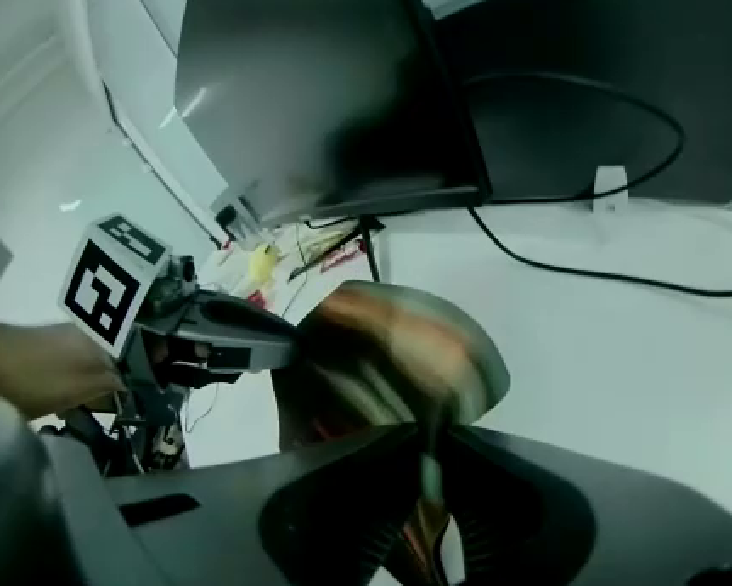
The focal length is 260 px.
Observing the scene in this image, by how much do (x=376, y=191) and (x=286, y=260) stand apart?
429 mm

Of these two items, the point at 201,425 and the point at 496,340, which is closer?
the point at 496,340

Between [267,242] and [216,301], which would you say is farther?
[267,242]

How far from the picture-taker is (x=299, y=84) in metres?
0.203

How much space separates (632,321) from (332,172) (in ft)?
1.056

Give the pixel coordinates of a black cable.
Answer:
[629,279]

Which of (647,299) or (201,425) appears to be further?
(201,425)

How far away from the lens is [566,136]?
19.6 cm

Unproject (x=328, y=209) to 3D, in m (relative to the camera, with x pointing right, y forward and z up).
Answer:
(-0.052, 0.341, 0.110)

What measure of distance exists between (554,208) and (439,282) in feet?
0.603

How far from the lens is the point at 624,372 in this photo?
119 mm

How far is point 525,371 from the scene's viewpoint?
171 millimetres

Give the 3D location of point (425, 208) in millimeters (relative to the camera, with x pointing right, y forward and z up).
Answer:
(50, 214, 75)

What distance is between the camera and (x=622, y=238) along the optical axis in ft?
0.586

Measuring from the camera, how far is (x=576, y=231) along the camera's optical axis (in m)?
0.221

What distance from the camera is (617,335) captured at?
0.136 meters

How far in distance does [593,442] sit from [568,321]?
0.333ft

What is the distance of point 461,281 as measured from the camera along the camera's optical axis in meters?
0.280
